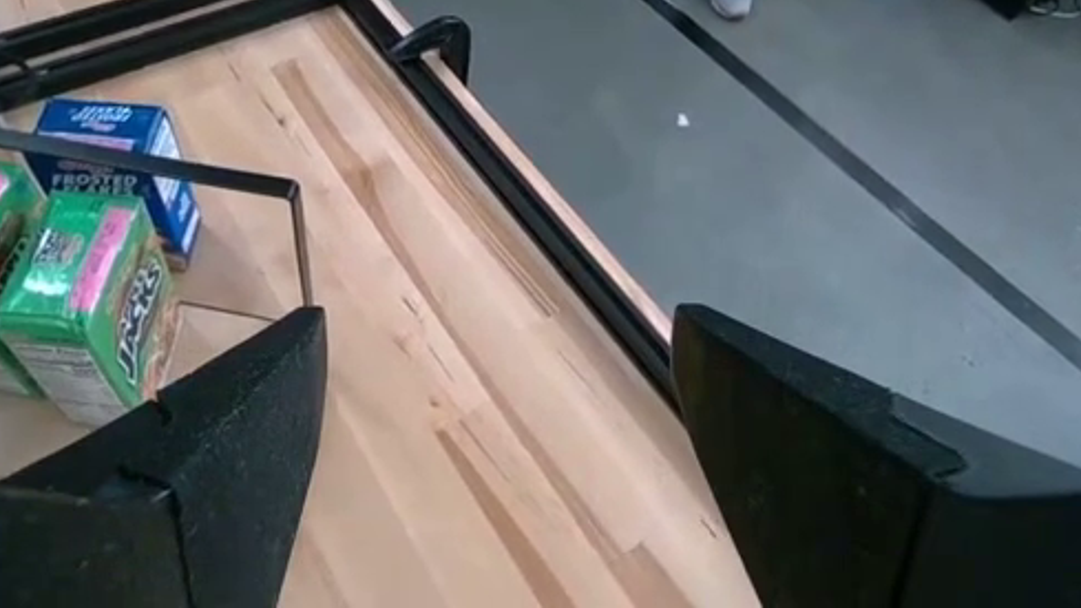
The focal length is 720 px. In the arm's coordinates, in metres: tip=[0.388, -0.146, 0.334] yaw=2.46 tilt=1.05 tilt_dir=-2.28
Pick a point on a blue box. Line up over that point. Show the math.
Blue box: pixel (113, 124)
Going straight down, the gripper lands: below the image
Error right in the image ≈ -0.192 m
Error up in the image ≈ 0.250 m
Image right, in the arm's axes = (cos(yaw), sin(yaw)) = (cos(2.46), sin(2.46)) = (-0.777, 0.630)
Image up, in the arm's axes = (-sin(yaw), cos(yaw)) = (-0.630, -0.777)
Move = error right * image right + error up * image up = -0.192 * (-0.777, 0.630) + 0.250 * (-0.630, -0.777) = (-0.008, -0.315) m
New position = tip + move = (0.388, -0.146) + (-0.008, -0.315) = (0.380, -0.461) m
Length of the move = sqrt((-0.008)^2 + (-0.315)^2) = 0.315 m
Already lined up (within 0.02 m)? 0.315 >= 0.02, so no
